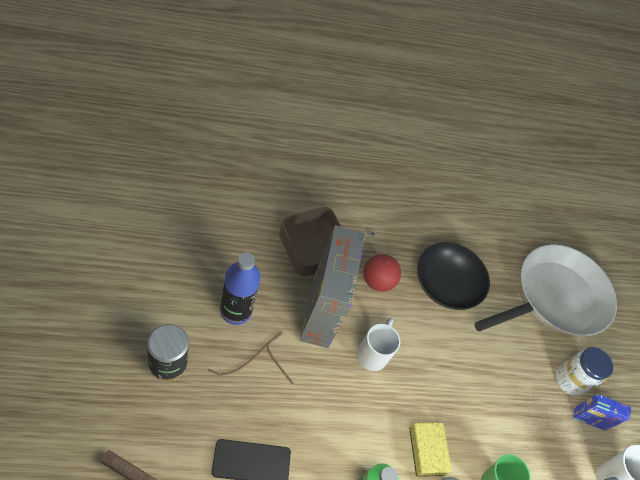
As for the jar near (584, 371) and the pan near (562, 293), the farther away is the pan.
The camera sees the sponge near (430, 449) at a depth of 1.23 m.
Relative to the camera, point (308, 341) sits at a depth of 1.32 m.
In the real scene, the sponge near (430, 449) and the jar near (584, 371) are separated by 0.37 m, point to point.
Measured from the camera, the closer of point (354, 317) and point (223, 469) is point (223, 469).
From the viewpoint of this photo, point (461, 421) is 1.31 m away.
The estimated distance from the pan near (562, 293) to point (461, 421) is 0.44 m.
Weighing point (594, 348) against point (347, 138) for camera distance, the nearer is point (594, 348).
